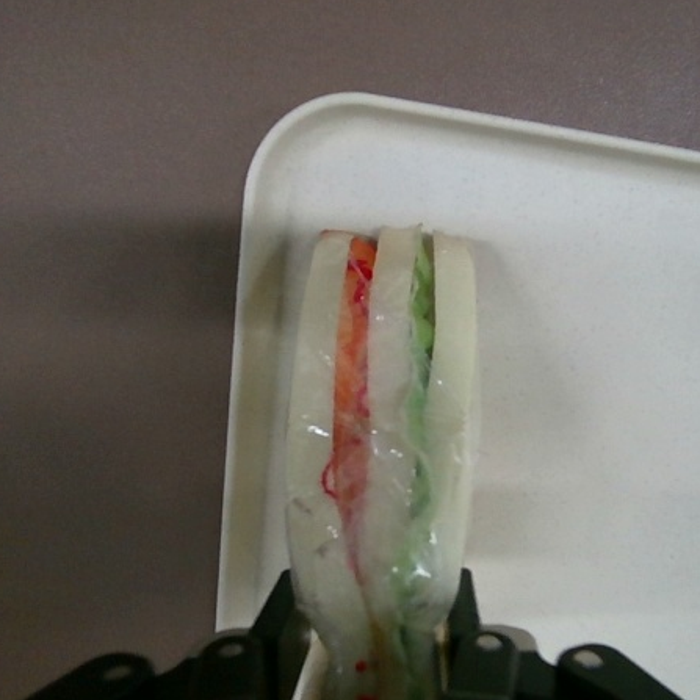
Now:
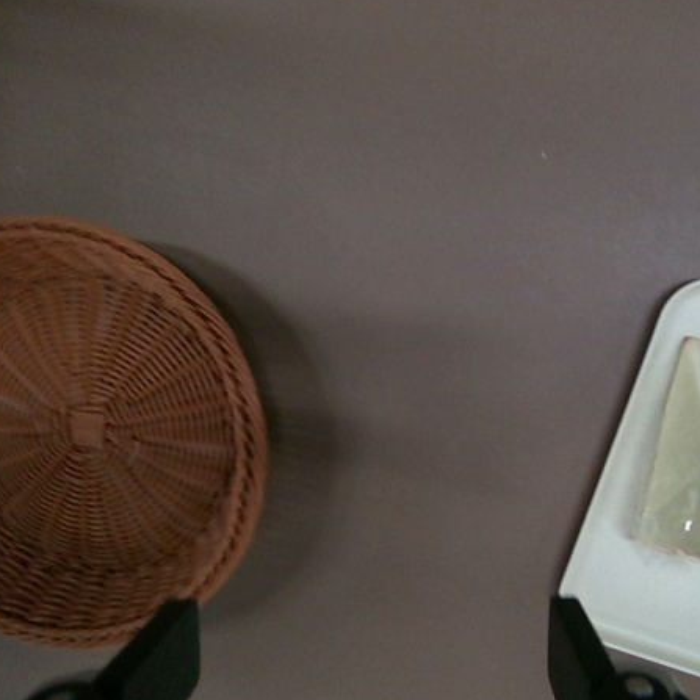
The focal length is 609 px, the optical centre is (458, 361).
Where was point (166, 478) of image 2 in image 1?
out of view
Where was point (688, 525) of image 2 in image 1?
hidden
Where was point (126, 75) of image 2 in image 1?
out of view
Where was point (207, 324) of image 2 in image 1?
out of view
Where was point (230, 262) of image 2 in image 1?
out of view
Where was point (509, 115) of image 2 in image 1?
out of view
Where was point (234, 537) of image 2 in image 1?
out of view
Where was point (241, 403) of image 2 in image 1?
out of view
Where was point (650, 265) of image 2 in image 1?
[222, 89]
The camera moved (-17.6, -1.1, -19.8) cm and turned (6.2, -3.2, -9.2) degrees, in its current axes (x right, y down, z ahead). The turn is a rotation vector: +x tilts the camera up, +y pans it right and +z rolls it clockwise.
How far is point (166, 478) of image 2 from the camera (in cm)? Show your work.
Match in image 1: out of view, so can't triangulate
Depth by eye ~ 43.0 cm
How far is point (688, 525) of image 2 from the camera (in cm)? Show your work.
Match in image 1: hidden, so can't triangulate
Depth by eye ~ 40.0 cm
